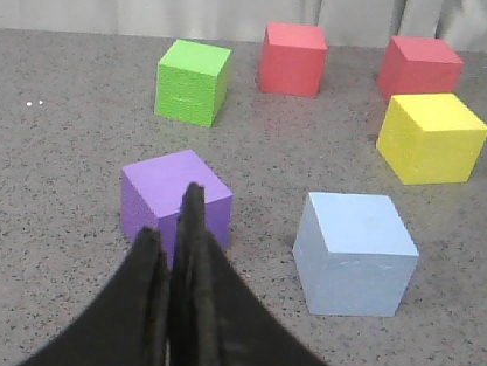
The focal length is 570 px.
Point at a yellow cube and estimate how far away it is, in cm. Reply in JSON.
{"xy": [432, 137], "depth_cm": 49.1}
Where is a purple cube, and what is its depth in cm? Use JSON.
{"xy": [154, 184], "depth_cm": 40.4}
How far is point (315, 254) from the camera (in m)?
0.39
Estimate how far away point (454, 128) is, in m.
0.49
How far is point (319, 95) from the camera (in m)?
0.65
